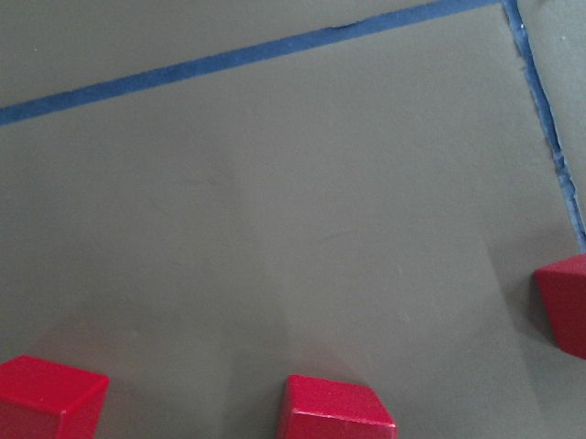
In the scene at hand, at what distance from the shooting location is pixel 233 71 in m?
0.24

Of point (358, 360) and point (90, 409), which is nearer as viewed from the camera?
point (90, 409)

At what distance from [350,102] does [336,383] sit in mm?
158

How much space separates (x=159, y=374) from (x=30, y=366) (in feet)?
0.21

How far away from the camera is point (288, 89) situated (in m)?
0.25

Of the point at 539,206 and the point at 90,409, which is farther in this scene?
the point at 539,206

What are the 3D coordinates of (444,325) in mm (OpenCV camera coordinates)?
(86, 59, 242)

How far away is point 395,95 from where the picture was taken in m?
0.25

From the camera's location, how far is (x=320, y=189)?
243 millimetres

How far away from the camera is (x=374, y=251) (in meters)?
0.24

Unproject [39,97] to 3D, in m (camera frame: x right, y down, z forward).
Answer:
(-0.142, -0.070, 0.238)

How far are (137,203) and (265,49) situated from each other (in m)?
0.11

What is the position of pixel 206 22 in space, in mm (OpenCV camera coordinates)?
(-50, -115, 245)

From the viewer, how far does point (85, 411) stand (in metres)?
0.20

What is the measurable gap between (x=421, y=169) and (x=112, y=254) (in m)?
0.18

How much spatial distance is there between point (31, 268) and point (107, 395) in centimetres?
8.1

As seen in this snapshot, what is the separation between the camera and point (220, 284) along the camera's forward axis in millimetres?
237

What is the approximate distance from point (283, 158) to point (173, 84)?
7.5 centimetres

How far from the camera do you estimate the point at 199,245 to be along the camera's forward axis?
0.24 m

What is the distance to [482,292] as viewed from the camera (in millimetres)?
244
